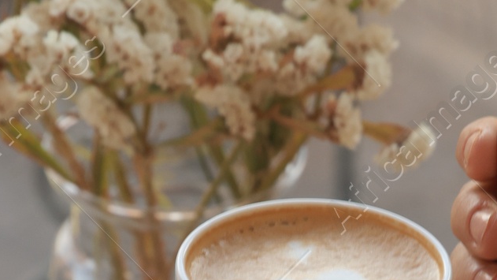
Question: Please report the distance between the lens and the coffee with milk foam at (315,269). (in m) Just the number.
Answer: 0.849

